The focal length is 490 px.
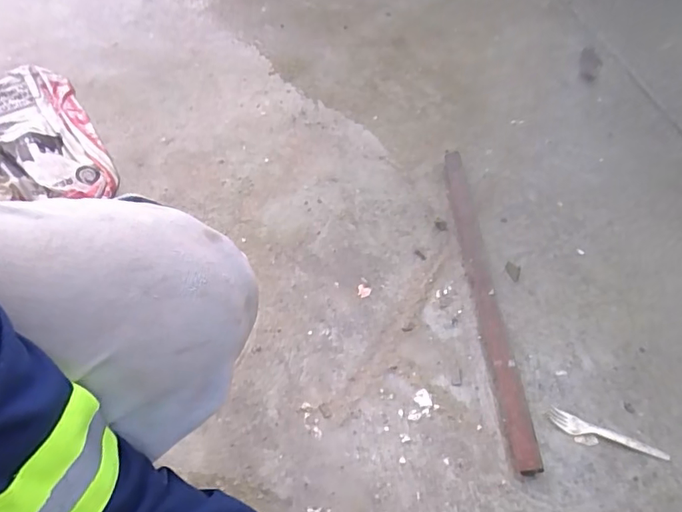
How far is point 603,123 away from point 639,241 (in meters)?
0.322

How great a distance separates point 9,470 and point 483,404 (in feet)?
1.838

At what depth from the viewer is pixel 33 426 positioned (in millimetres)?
200

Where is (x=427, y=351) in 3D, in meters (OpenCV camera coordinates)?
(0.122, 0.134, 0.689)

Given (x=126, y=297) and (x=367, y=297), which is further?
(x=367, y=297)

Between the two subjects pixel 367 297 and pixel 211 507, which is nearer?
pixel 211 507

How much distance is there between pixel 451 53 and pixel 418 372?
2.674ft

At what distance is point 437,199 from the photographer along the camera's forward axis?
87.1cm

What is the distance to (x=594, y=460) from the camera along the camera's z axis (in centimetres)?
60.1

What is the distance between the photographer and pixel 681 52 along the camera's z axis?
122.1 centimetres

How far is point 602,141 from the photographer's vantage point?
98.1 centimetres

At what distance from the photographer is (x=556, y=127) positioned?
3.282ft

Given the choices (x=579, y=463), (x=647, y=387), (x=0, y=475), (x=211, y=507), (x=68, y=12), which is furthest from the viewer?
(x=68, y=12)

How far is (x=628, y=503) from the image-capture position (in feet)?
1.872

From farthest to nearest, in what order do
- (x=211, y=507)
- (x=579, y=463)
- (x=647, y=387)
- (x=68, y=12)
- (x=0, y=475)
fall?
(x=68, y=12)
(x=647, y=387)
(x=579, y=463)
(x=211, y=507)
(x=0, y=475)

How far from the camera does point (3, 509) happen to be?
0.641 feet

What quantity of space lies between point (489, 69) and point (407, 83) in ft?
0.651

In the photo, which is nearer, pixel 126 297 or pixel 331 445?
pixel 126 297

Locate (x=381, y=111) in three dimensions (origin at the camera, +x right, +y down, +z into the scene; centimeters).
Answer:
(8.7, -30.5, 103.9)

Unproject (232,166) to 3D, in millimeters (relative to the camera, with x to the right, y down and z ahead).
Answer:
(-200, -165, 909)

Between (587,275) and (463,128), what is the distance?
1.296ft

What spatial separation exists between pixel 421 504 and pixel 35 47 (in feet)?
3.928

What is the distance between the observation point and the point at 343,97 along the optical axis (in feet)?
3.586
